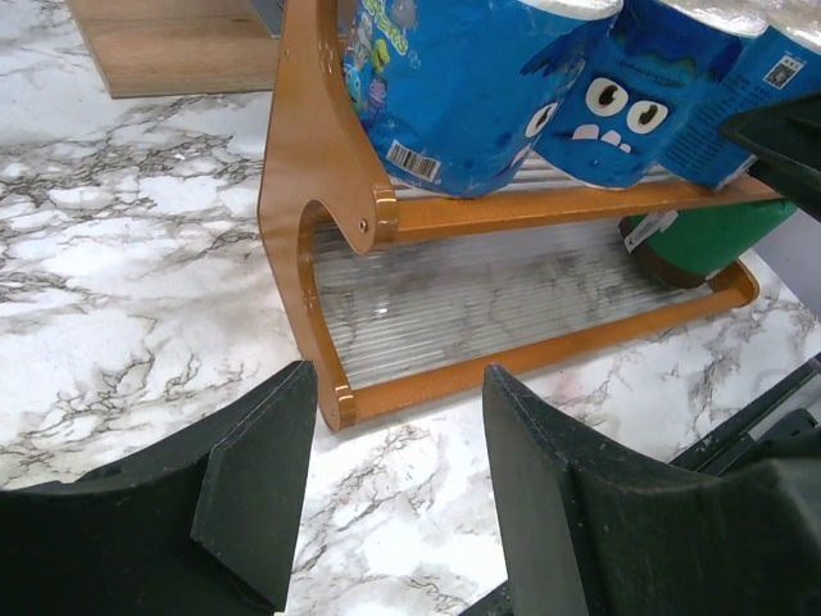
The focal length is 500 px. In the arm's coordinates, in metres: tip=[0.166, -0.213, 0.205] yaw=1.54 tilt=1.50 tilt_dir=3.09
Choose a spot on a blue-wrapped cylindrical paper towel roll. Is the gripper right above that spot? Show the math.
Blue-wrapped cylindrical paper towel roll: at (457, 82)
Going straight down, the gripper lands at: (293, 523)
Error right in the picture ~ 0.015 m
Error up in the picture ~ 0.125 m
Picture right, in the arm's axes = (cos(yaw), sin(yaw)) = (cos(1.54), sin(1.54)) = (0.031, 1.000)
Picture up, in the arm's axes = (-sin(yaw), cos(yaw)) = (-1.000, 0.031)
Move = error right * picture right + error up * picture up = 0.015 * (0.031, 1.000) + 0.125 * (-1.000, 0.031) = (-0.125, 0.019) m
New position = tip + move = (0.166, -0.213) + (-0.125, 0.019) = (0.041, -0.194) m
Distance to move = sqrt((-0.125)**2 + 0.019**2) = 0.126 m
Lined up (within 0.02 m)? 0.126 >= 0.02, so no
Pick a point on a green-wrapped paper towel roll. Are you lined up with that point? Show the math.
Green-wrapped paper towel roll: at (683, 247)
Going straight down, the gripper lands at: (293, 523)
Error right in the picture ~ 0.321 m
Error up in the picture ~ 0.258 m
Picture right, in the arm's axes = (cos(yaw), sin(yaw)) = (cos(1.54), sin(1.54)) = (0.031, 1.000)
Picture up, in the arm's axes = (-sin(yaw), cos(yaw)) = (-1.000, 0.031)
Move = error right * picture right + error up * picture up = 0.321 * (0.031, 1.000) + 0.258 * (-1.000, 0.031) = (-0.248, 0.329) m
New position = tip + move = (0.166, -0.213) + (-0.248, 0.329) = (-0.082, 0.116) m
Distance to move = sqrt((-0.248)**2 + 0.329**2) = 0.412 m
Lined up (within 0.02 m)? 0.412 >= 0.02, so no
